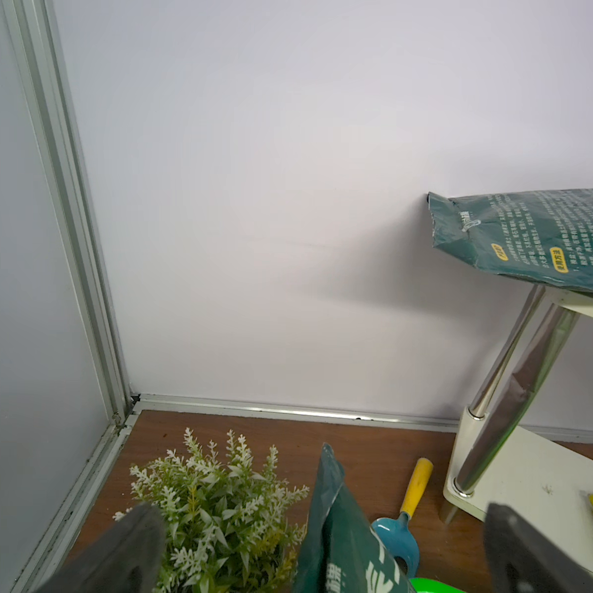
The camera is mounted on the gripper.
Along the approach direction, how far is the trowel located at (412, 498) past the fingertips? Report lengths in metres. 0.241 m
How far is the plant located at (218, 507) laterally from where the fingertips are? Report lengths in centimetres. 7.7 cm to the left
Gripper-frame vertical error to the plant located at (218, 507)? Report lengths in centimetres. 15.5 cm down
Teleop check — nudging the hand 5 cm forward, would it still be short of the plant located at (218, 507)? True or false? true
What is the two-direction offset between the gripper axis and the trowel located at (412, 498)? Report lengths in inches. 5.2 in to the right, 13.1 in down
